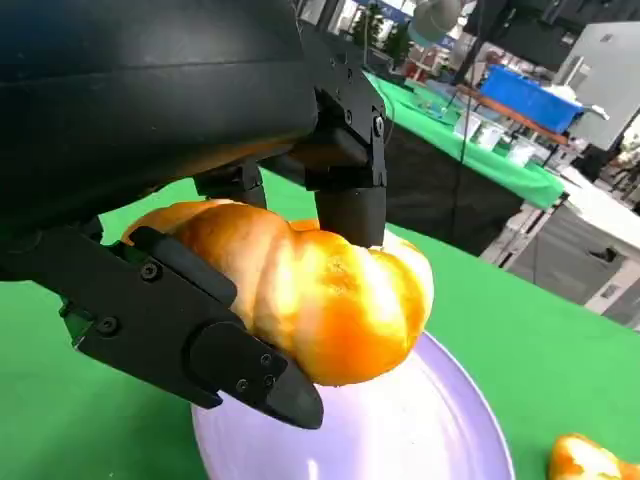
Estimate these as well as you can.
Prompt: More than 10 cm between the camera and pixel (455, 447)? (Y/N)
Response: Y

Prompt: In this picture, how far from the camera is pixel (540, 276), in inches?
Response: about 101.1 in

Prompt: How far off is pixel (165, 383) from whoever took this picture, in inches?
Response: about 3.3 in

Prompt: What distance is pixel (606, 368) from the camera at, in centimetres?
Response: about 43.8 cm

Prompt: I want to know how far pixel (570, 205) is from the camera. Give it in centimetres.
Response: about 101.4 cm

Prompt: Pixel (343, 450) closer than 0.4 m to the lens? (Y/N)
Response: Y

